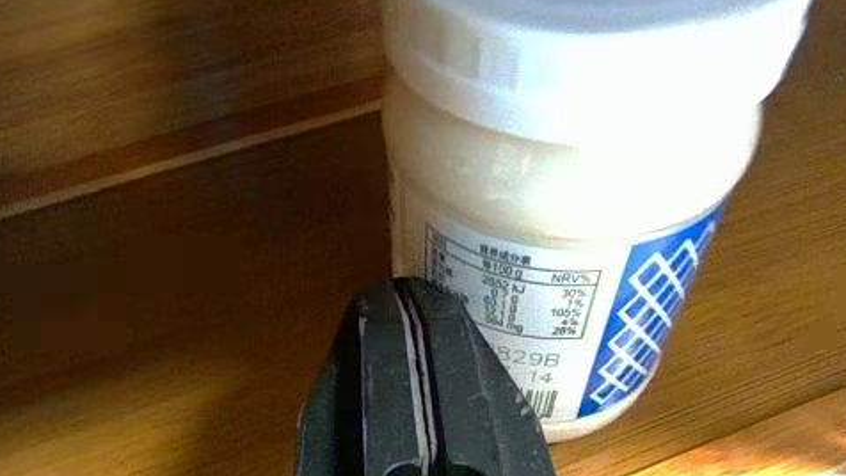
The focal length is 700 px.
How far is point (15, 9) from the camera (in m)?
0.18
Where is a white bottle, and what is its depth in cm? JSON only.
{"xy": [596, 15], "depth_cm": 7.9}
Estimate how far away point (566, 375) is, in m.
0.12
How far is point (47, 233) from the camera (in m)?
0.20
